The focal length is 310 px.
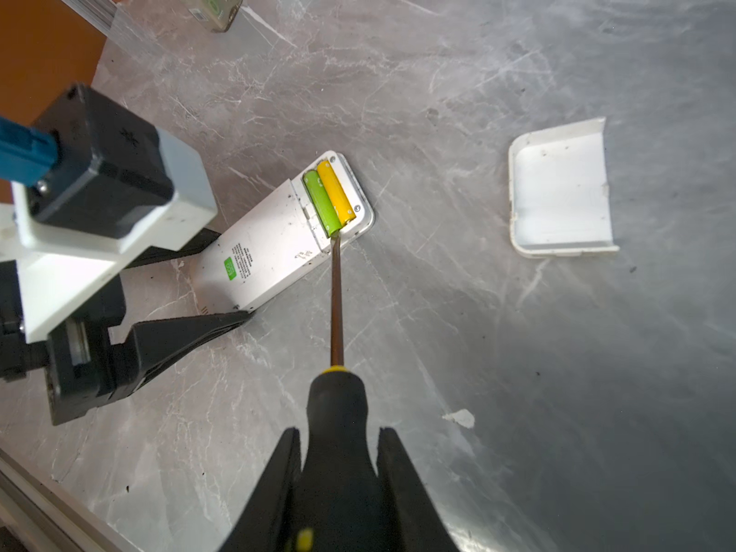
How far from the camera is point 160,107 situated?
0.356 m

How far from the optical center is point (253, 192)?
0.242 metres

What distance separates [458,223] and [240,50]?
29.6 centimetres

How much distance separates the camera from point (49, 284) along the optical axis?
106 mm

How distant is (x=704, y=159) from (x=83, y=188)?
21.4 cm

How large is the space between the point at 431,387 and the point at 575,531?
66 millimetres

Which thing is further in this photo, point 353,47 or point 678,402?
point 353,47

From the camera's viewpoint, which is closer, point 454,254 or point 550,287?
point 550,287

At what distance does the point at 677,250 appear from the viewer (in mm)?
129

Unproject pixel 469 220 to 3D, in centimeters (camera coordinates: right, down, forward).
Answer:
(5.1, -2.7, 16.4)

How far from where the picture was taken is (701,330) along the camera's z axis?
12.1cm

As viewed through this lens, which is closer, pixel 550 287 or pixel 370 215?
pixel 550 287

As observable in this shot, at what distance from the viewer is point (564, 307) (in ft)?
0.458

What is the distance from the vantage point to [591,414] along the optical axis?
0.128 m

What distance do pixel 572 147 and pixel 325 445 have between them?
15.8 centimetres

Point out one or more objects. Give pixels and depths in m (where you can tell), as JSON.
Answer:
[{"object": "screwdriver", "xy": [336, 296]}, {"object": "green battery", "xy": [322, 203], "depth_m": 0.185}]

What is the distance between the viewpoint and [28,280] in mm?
109

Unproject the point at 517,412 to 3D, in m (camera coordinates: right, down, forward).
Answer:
(0.061, 0.053, 0.138)
